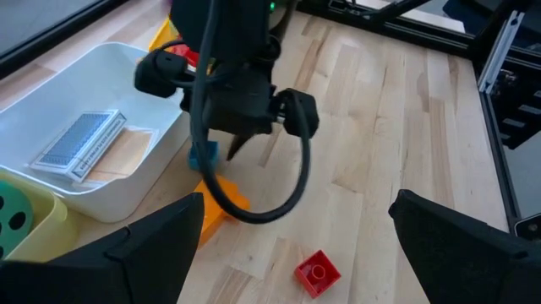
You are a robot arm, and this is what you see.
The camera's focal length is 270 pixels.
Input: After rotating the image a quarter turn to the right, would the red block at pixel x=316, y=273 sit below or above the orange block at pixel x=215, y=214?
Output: below
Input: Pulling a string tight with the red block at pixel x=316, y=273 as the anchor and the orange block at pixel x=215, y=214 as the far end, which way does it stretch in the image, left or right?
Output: left
